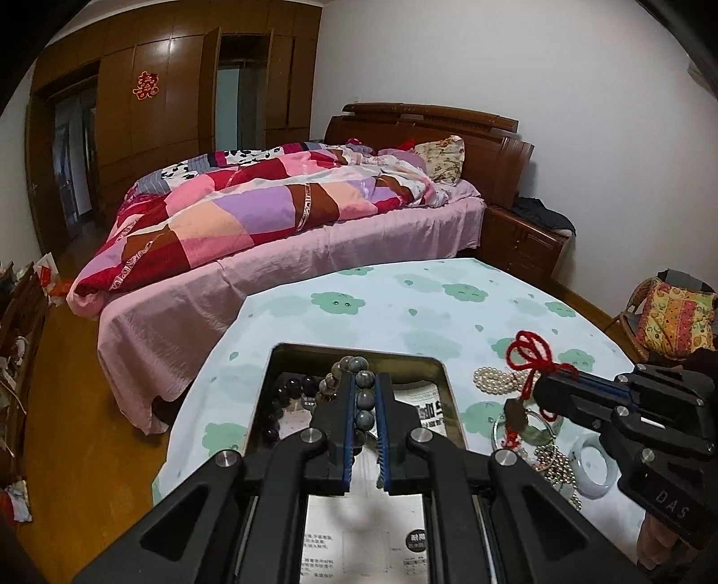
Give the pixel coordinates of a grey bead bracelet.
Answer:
(362,381)

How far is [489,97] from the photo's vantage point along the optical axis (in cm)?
136.9

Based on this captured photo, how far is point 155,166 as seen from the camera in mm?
1945

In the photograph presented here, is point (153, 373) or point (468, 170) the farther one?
point (468, 170)

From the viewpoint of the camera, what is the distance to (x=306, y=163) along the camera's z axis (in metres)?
1.134

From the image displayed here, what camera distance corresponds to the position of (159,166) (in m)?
1.984

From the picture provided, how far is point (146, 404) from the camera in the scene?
0.622 m

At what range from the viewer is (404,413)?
0.093m

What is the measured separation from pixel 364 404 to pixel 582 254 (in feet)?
6.418

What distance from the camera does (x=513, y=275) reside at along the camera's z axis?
147.9 centimetres

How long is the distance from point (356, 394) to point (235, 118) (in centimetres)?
411.9

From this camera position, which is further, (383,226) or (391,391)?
(383,226)

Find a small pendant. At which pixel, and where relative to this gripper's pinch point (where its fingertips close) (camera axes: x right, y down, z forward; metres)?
(515, 416), offset (0.148, 0.068, 0.093)

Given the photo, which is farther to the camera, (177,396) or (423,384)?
(177,396)

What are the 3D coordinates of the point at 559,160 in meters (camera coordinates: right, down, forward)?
(1.264, -0.957, 1.237)

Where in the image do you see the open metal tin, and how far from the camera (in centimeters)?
(442, 375), 22.5 centimeters

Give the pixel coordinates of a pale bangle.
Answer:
(593,465)

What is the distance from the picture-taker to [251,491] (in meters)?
0.063

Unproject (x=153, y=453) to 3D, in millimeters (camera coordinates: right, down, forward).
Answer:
(-695, 476, 631)

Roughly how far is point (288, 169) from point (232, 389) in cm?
109.6

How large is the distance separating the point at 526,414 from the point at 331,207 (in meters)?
0.896
